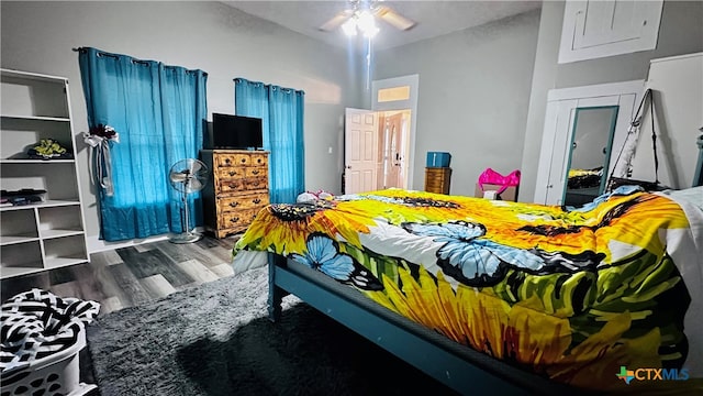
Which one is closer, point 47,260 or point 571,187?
point 47,260

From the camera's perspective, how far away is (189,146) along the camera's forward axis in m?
3.46

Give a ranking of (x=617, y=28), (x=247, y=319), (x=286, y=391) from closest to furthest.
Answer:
(x=286, y=391) → (x=247, y=319) → (x=617, y=28)

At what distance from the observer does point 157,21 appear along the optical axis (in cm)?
313

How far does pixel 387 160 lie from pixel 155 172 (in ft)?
15.8

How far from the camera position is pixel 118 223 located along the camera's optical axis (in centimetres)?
302

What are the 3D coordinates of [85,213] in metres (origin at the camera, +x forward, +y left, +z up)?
(2.90, 2.72, -0.16)

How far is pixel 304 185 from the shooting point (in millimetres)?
4820

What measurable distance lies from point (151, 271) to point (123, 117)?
1.65 metres

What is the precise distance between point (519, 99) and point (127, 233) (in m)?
5.02

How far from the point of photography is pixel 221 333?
1.73 metres

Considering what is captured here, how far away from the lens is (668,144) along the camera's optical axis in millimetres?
2396

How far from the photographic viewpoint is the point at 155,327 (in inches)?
69.8

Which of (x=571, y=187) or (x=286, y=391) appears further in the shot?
(x=571, y=187)

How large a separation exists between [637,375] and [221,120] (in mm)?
3934

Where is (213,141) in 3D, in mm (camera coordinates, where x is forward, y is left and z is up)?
(3551, 1728, 709)

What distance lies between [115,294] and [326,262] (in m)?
1.85

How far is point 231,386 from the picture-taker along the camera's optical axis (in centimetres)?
135

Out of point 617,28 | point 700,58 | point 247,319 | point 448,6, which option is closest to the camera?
point 247,319

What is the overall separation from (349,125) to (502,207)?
3.48 m

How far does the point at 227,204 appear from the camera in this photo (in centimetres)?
348

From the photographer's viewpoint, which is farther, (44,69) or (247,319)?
(44,69)

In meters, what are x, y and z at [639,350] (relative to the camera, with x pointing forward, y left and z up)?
(0.74, -0.75, -0.40)
